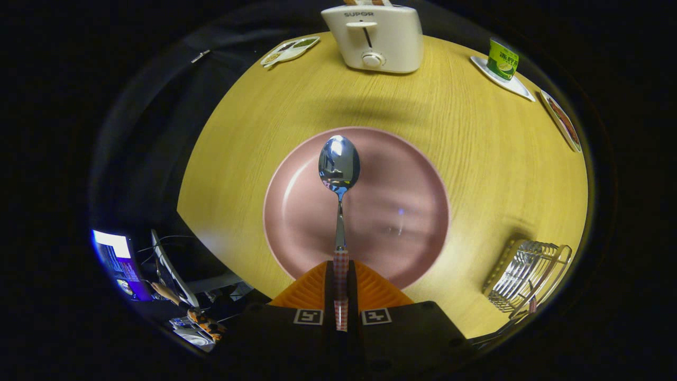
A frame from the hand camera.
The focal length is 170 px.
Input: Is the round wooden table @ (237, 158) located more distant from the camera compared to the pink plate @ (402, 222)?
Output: Yes.
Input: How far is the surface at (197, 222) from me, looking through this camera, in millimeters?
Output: 299
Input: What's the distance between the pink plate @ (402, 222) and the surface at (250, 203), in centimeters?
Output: 21.8
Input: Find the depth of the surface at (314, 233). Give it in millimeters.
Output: 198
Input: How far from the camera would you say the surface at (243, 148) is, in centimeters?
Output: 27.3
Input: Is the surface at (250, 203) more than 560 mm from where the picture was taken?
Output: No.
